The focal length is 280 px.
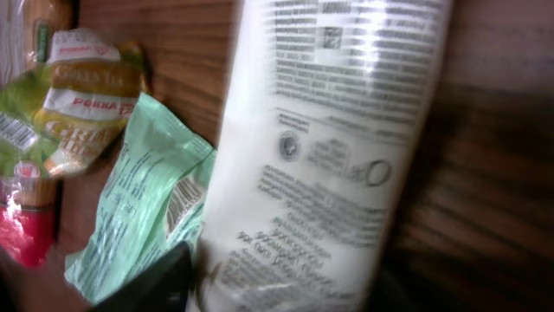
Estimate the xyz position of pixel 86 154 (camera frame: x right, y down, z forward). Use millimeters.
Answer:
(-123, 0, 183)

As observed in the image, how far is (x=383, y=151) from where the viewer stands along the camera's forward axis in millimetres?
63

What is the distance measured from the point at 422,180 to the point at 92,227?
0.808 ft

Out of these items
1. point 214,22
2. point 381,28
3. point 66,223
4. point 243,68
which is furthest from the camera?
point 66,223

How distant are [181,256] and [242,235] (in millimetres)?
19

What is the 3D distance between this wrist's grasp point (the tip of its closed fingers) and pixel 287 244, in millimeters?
25

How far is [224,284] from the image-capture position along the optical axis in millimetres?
84

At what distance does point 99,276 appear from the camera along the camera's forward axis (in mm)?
153

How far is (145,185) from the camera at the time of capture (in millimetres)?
134

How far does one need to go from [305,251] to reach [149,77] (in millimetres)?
146

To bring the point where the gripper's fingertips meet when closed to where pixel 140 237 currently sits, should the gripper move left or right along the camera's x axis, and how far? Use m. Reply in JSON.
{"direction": "left", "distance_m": 0.066}

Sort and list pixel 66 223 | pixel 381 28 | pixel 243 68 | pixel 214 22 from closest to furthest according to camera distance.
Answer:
pixel 381 28 → pixel 243 68 → pixel 214 22 → pixel 66 223

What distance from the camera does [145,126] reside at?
5.72 inches

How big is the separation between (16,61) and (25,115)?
0.087 metres

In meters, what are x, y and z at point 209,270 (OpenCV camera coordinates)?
(-0.021, 0.037, 0.088)

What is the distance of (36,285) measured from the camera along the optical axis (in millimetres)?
323

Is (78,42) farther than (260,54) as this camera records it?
Yes

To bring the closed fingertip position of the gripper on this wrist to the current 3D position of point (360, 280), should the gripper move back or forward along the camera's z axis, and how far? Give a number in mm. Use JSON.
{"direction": "back", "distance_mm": 24}

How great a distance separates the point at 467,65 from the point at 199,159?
0.108 meters

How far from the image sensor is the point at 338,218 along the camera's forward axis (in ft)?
0.222

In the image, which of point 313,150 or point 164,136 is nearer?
point 313,150

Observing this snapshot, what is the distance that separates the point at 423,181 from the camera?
0.087 m

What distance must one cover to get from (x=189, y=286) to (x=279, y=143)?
0.181ft

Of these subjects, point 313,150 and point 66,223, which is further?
point 66,223

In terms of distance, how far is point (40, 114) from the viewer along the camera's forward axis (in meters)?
0.145

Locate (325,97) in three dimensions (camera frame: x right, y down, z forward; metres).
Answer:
(0.012, -0.013, 0.063)

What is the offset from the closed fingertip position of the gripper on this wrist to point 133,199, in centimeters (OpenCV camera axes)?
(-6.9, -1.3, 4.2)
